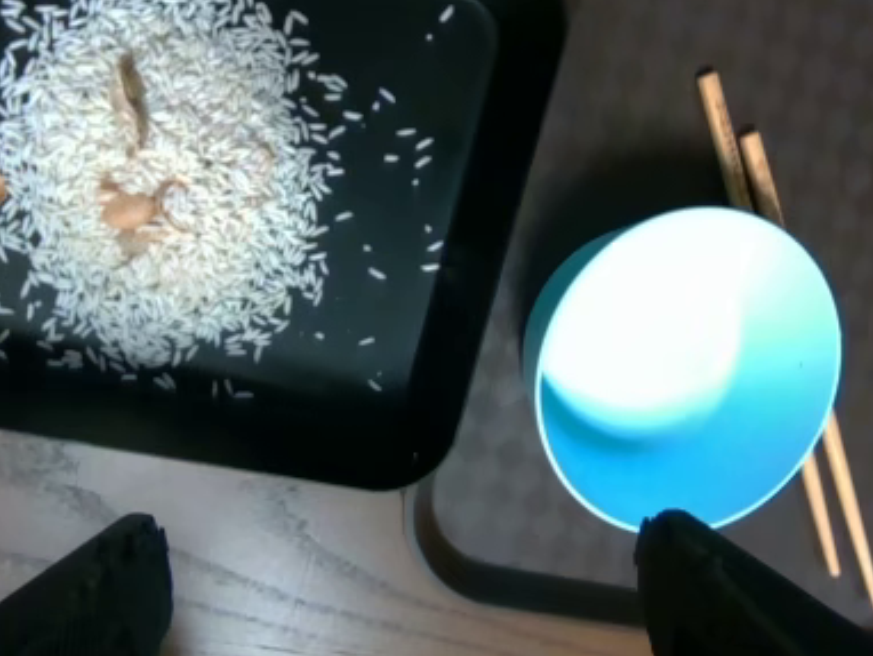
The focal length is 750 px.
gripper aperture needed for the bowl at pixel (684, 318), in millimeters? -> Around 116 millimeters
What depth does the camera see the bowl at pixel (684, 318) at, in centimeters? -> Around 30.5 centimeters
